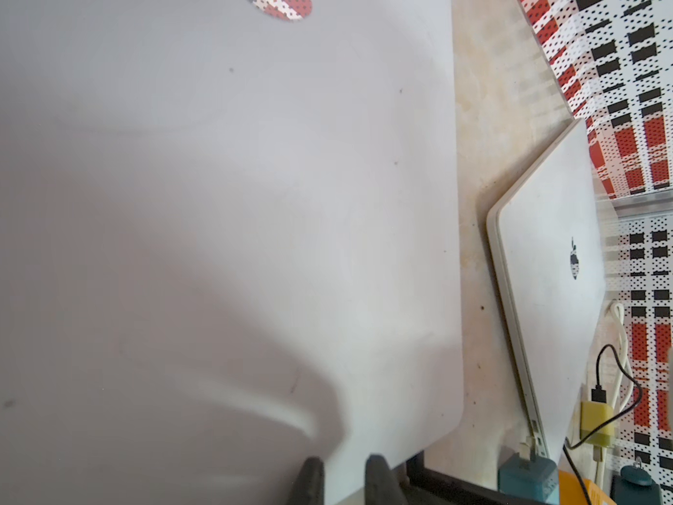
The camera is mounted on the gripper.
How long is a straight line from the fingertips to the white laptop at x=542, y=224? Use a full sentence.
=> The distance from the fingertips to the white laptop at x=542, y=224 is 24.5 centimeters.
